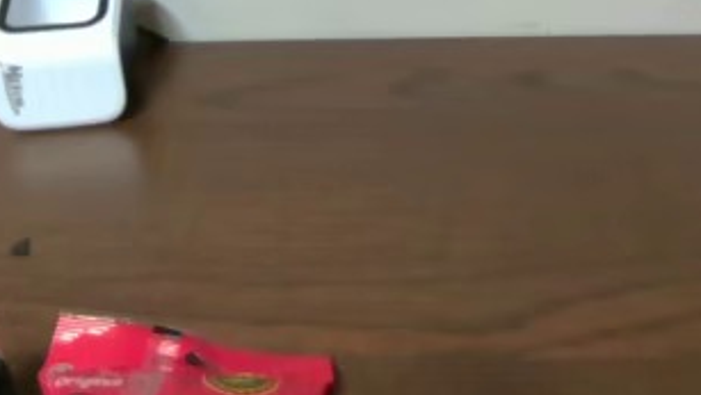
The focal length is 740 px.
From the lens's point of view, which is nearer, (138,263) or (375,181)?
(138,263)

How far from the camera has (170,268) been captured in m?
0.38

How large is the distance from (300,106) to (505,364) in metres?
0.26

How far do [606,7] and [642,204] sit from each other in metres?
0.24

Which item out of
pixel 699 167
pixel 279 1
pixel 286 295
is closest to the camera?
pixel 286 295

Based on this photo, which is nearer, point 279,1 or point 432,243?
point 432,243

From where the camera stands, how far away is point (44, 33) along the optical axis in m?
0.48

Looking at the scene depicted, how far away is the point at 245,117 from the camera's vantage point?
0.51 m

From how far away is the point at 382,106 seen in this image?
0.51 metres

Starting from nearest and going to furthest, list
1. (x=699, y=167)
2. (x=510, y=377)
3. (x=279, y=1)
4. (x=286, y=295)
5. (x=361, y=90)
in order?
(x=510, y=377)
(x=286, y=295)
(x=699, y=167)
(x=361, y=90)
(x=279, y=1)

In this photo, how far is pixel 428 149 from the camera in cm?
45.9

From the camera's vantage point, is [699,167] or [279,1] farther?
[279,1]

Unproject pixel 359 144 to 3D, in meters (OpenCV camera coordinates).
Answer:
(0.006, -0.034, 0.468)

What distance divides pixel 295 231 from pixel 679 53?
0.35m

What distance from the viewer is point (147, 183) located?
0.45 m

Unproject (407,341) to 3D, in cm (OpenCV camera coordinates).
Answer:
(2.6, 6.3, 32.9)

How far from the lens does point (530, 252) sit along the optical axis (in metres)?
0.38

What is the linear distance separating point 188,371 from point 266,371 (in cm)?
3.0

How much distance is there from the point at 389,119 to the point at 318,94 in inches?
2.47

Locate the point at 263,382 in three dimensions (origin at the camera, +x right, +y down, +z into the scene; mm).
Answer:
(-32, 69, 284)

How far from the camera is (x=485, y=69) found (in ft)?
1.81

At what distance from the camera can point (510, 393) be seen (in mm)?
302

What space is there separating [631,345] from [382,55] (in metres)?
0.33
